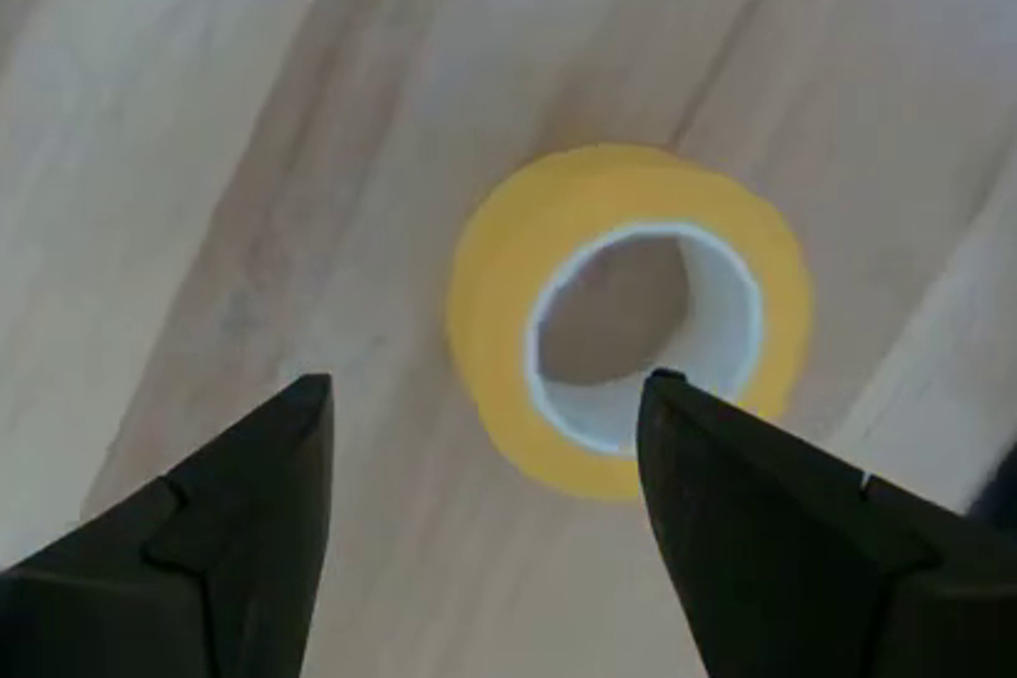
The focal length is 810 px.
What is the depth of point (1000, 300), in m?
0.17
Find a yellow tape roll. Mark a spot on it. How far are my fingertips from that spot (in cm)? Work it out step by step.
Where the fingertips would meet: at (480, 400), depth ≈ 11.0 cm
Yellow tape roll: at (594, 198), depth ≈ 12.9 cm
Forward = object depth − fingertip depth = 12.9 − 11.0 = 1.9 cm
Right of the fingertips ≈ 2.0 cm
Down from the fingertips ≈ -2.9 cm
Total distance = √(forward² + right² + down²) = √(1.9² + 2.0² + (-2.9)²) = 4.0 cm
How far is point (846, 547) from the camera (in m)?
0.06
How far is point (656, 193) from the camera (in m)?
0.13
